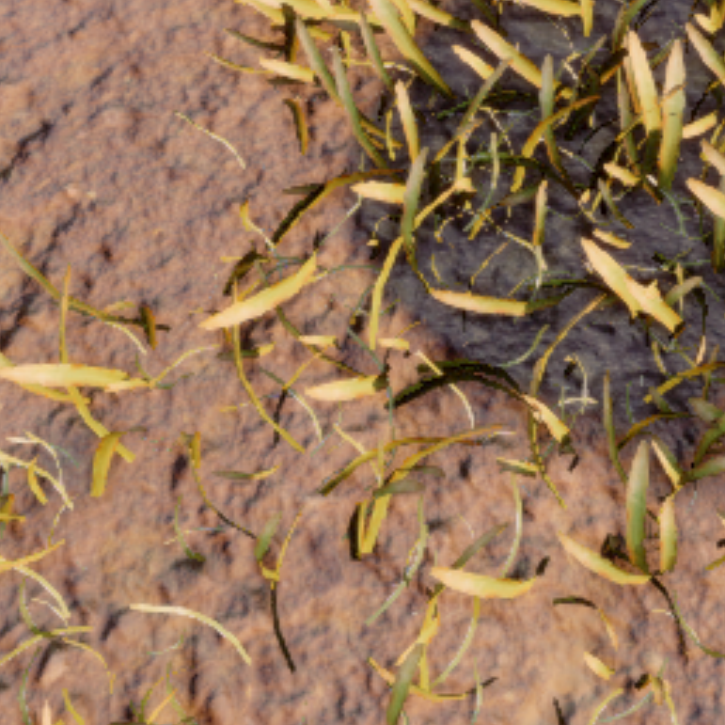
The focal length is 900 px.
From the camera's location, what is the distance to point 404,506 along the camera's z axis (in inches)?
138

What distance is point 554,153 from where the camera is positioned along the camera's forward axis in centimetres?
386

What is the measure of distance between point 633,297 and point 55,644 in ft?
7.75

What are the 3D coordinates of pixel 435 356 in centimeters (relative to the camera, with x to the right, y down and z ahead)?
(32, -4, 375)

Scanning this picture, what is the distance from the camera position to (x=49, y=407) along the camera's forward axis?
3883 mm

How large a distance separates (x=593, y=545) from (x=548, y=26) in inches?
106

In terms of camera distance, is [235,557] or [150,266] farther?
[150,266]

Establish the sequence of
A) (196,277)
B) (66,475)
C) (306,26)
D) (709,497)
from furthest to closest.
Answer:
(306,26)
(196,277)
(66,475)
(709,497)

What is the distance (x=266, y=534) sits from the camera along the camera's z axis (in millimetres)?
3094

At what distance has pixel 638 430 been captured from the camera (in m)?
3.36

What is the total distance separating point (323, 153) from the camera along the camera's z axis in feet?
13.9

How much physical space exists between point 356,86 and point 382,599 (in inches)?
95.8

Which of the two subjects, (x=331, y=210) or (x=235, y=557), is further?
(x=331, y=210)

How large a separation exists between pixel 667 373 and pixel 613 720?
1253 mm

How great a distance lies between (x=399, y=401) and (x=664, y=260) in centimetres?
130

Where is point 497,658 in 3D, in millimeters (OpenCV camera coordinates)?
(497, 1003, 3251)

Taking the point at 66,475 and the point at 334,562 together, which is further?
the point at 66,475

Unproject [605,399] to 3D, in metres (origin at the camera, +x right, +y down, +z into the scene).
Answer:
(0.92, 0.13, 3.31)

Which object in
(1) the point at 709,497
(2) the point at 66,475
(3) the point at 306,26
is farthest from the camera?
(3) the point at 306,26

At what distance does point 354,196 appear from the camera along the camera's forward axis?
413 centimetres

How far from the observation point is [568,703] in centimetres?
316

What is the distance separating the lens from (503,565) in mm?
3376

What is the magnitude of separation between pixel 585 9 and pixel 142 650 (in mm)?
3323
